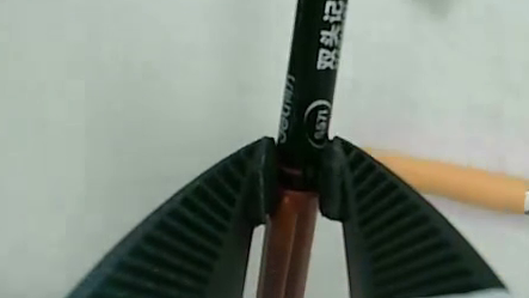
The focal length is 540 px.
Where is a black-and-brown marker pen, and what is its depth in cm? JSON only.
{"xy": [328, 8], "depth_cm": 12.4}
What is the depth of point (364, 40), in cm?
20.1
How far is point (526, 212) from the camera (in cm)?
17.4
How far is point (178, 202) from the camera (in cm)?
10.6
